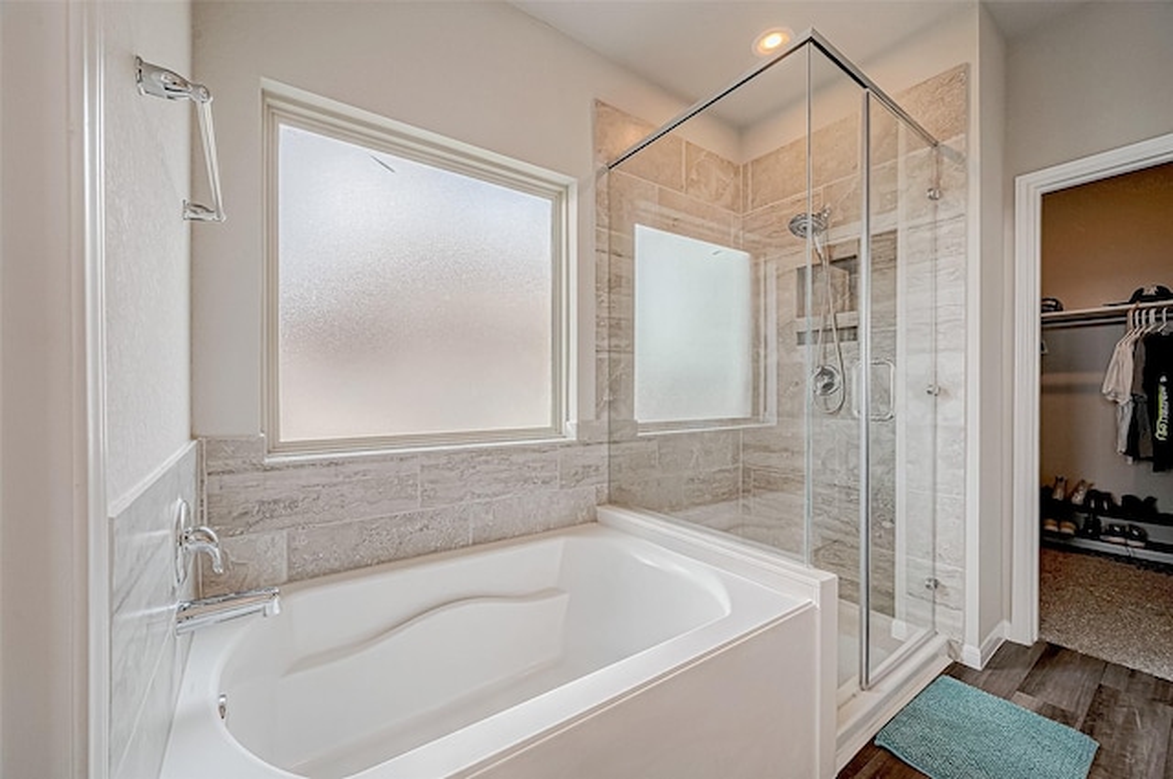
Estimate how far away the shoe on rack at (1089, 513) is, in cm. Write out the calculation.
Endpoints: (1094, 489), (1090, 536)
Physical size ≈ 33.5 cm
Size in the image = √((1094 - 1090)² + (536 - 489)²) = 47 px
Focal length ≈ 490 px
Depth = focal length · physical size / size in the image = 490 · 33.5 / 47 = 349.3 cm
